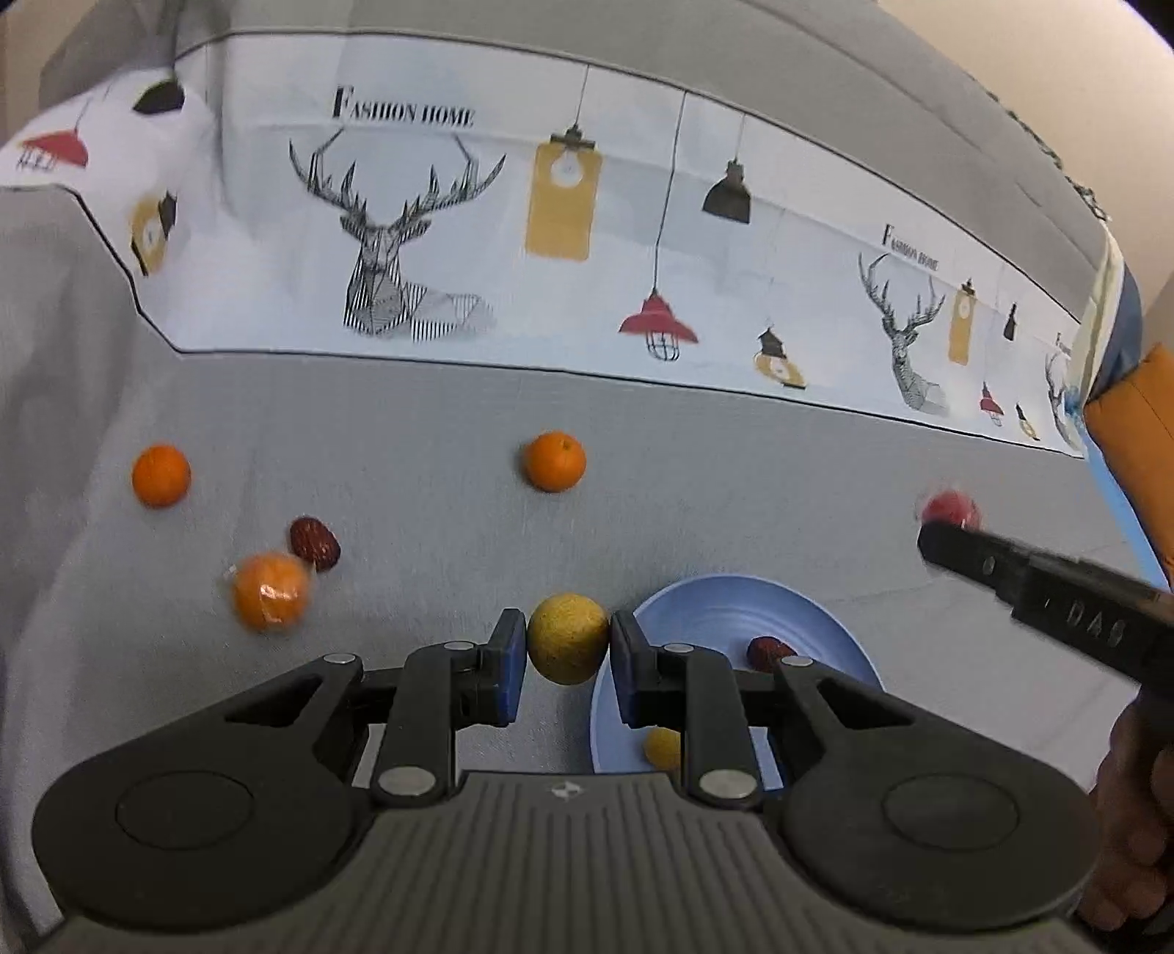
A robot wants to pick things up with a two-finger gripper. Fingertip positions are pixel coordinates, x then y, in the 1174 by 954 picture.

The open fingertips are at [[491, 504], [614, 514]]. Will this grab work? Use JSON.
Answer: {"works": false, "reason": "misses"}

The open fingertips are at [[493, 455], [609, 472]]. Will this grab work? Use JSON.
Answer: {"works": true}

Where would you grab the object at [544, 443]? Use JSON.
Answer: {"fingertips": [[510, 450], [594, 482]]}

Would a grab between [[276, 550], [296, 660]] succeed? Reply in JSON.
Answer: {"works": true}

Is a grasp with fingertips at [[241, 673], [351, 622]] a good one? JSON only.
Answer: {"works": false, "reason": "slips"}

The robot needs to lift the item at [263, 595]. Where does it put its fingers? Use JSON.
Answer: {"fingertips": [[223, 627], [330, 580]]}

